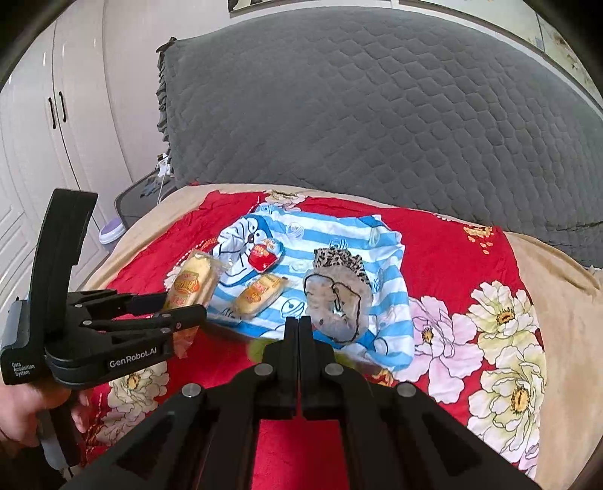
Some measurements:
Tell me which of the small side table at 140,196 and the packet at 190,283 is more distant from the lens.
the small side table
How much distance lies between the packet at 190,283 and the surface at 288,255, point to point? [mm]
around 253 millimetres
Are the camera and the cloth at 328,234 separated by more than 200 millimetres? Return a boolean.
true
For this image, determine the depth of the surface at 258,221. [mm]
around 449 millimetres
What's the range from the camera to the red flowered blanket at 471,271? [mm]
around 337 millimetres
Given the red snack pack at 266,256 and the surface at 322,116, return the one closer to the camera.
the red snack pack at 266,256
